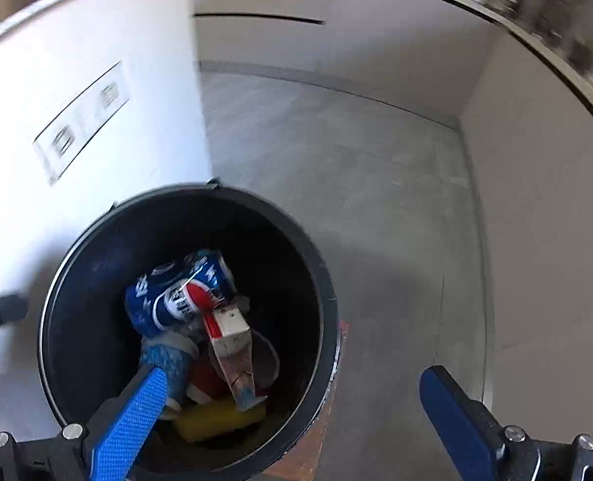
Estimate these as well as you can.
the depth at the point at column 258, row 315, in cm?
34.9 cm
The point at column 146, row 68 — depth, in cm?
40.2 cm
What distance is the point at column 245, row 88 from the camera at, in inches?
60.3 in
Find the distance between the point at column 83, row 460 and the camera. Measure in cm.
4.8 cm
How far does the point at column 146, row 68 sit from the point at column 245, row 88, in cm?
126.1 cm
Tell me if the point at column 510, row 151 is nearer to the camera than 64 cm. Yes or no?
No
